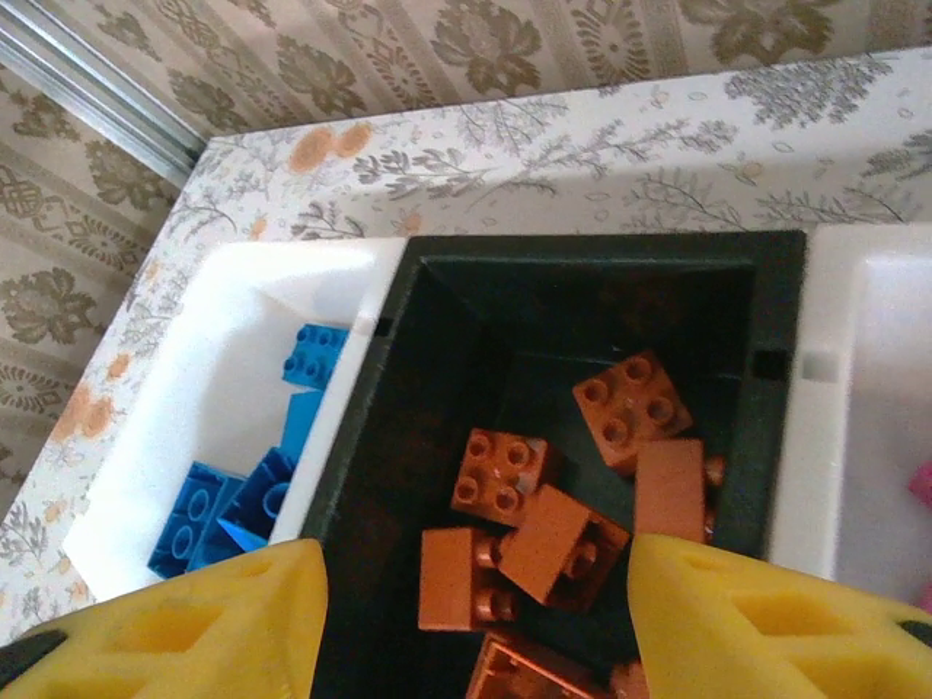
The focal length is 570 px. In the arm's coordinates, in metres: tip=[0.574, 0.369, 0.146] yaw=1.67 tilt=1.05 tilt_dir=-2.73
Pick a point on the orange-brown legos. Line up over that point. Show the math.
Orange-brown legos: pixel (561, 539)
Going straight down, the gripper lands at: (650, 617)
Offset right in the image ≈ -0.016 m
Offset up in the image ≈ 0.021 m
Image right, in the arm's axes = (cos(yaw), sin(yaw)) = (cos(1.67), sin(1.67)) = (-0.099, 0.995)
Image up, in the arm's axes = (-sin(yaw), cos(yaw)) = (-0.995, -0.099)
Move = offset right * image right + offset up * image up = -0.016 * (-0.099, 0.995) + 0.021 * (-0.995, -0.099) = (-0.019, -0.018) m
New position = tip + move = (0.574, 0.369) + (-0.019, -0.018) = (0.555, 0.351) m
Distance to move = sqrt((-0.019)^2 + (-0.018)^2) = 0.026 m
Lined up already (within 0.02 m)? 0.026 >= 0.02, so no
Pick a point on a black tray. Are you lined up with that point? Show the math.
Black tray: pixel (583, 248)
Going straight down, the gripper lands at: (650, 617)
Offset right in the image ≈ 0.016 m (as if seen from straight overhead; perspective puts the point's pixel left of the landing spot)
Offset up in the image ≈ 0.088 m
Image right, in the arm's axes = (cos(yaw), sin(yaw)) = (cos(1.67), sin(1.67)) = (-0.099, 0.995)
Image up, in the arm's axes = (-sin(yaw), cos(yaw)) = (-0.995, -0.099)
Move = offset right * image right + offset up * image up = 0.016 * (-0.099, 0.995) + 0.088 * (-0.995, -0.099) = (-0.089, 0.007) m
New position = tip + move = (0.574, 0.369) + (-0.089, 0.007) = (0.485, 0.376) m
Distance to move = sqrt((-0.089)^2 + 0.007^2) = 0.089 m
Lined up (within 0.02 m)? 0.089 >= 0.02, so no
